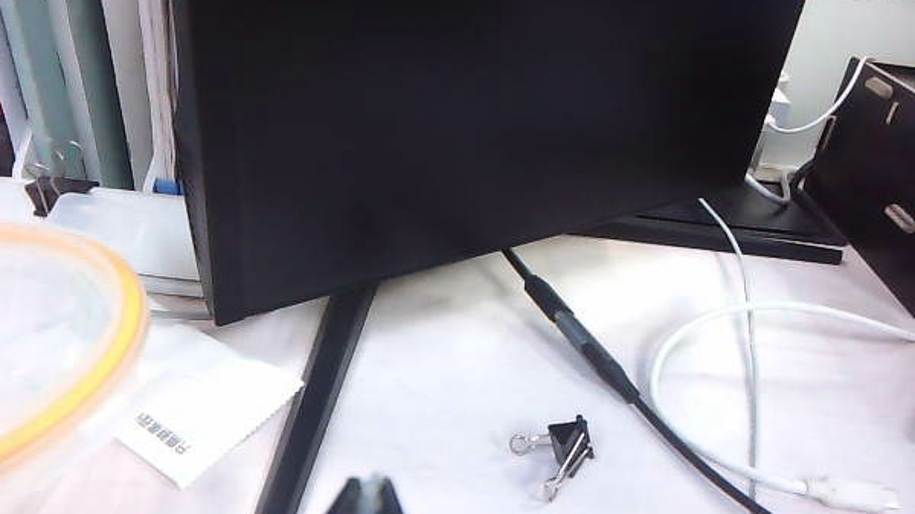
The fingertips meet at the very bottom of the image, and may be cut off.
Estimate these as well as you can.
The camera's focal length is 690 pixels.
am I lined up on the black monitor to within 0.03 metres
yes
Is the binder clip at (x=568, y=436) left or right of the gripper, and by how much (metres)?
Something like 0.063 metres to the right.
How far ahead along the tool axis is the black monitor from the TCP (metres)?
0.236 metres in the pointing direction.
